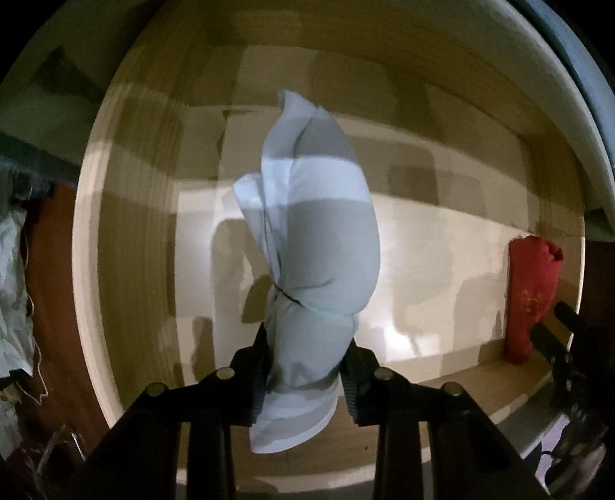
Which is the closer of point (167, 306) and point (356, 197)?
point (356, 197)

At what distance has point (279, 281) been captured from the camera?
10.1 centimetres

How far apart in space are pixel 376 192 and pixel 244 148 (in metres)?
0.09

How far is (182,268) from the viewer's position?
0.442ft

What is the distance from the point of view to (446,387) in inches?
2.55

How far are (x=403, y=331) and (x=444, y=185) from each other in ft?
0.39

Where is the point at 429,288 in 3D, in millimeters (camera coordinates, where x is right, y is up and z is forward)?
(94, -18, 160)

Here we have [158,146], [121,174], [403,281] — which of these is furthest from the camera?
[403,281]

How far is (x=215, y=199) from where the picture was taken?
0.441 feet

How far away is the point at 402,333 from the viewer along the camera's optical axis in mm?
160

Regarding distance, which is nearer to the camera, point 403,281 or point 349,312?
point 349,312

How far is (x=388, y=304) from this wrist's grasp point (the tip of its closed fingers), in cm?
6.5

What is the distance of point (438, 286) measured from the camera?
0.529 ft

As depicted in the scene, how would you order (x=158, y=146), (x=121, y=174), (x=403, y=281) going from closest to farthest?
1. (x=121, y=174)
2. (x=158, y=146)
3. (x=403, y=281)

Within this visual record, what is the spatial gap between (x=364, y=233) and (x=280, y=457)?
13.0 cm

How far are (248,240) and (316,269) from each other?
0.219 feet

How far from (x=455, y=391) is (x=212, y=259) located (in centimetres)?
14.1

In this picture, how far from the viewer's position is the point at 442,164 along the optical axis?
0.15 metres

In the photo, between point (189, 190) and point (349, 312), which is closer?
point (349, 312)

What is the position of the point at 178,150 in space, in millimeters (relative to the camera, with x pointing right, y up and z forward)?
(-82, 74, 127)

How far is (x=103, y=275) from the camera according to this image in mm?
76

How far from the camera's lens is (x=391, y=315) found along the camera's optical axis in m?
0.16

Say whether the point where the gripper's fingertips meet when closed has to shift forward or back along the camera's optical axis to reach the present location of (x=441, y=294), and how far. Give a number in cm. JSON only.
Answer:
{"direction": "forward", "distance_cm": 3.2}

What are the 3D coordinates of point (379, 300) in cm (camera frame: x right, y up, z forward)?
(5.2, -2.5, 15.5)

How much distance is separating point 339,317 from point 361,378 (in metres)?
0.03

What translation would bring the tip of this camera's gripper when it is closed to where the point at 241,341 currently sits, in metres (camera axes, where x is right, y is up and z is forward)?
(-0.040, -0.015, 0.014)

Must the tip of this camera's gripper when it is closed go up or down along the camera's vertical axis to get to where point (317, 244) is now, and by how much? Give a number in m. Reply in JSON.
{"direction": "up", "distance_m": 0.042}
